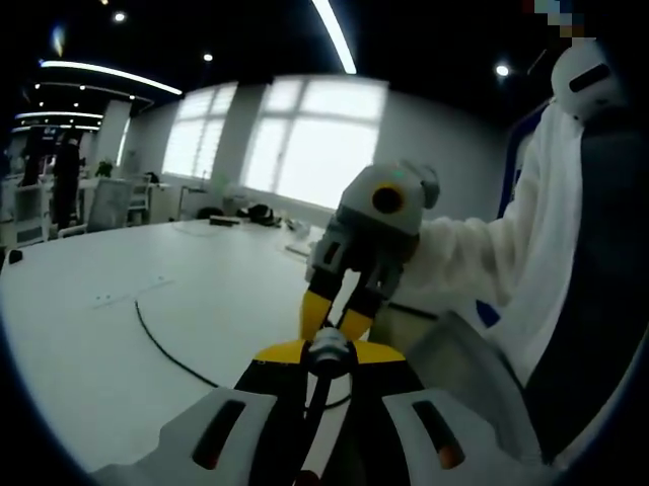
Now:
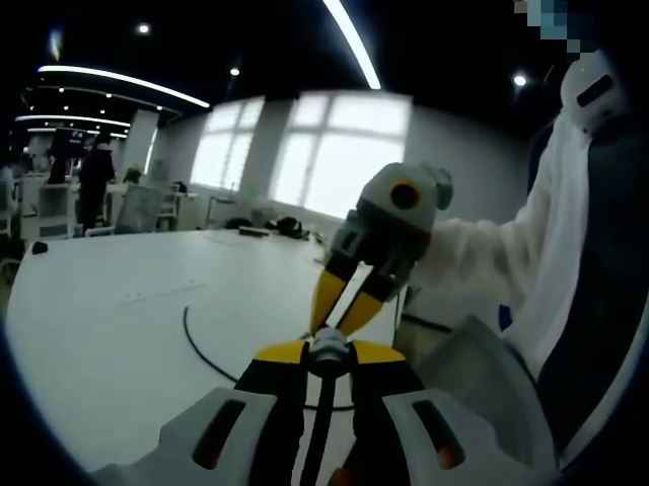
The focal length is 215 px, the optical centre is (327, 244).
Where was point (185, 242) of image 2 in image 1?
[156, 236]
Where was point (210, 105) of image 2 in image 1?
[182, 93]
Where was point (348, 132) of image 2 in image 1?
[321, 116]
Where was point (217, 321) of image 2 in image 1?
[188, 320]
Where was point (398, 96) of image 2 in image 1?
[373, 81]
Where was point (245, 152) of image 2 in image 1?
[217, 139]
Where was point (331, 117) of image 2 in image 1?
[304, 102]
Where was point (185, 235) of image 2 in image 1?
[156, 228]
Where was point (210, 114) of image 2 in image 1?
[182, 102]
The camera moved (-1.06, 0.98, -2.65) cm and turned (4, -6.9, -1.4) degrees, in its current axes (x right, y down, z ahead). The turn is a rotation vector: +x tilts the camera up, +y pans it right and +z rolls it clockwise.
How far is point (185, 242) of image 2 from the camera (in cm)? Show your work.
In image 1: (156, 236)
Lens distortion: too large to triangulate
Depth by eye ≈ 88.8 cm
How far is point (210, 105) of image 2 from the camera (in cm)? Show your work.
In image 1: (182, 93)
Lens distortion: too large to triangulate
Depth by eye ≈ 309.8 cm
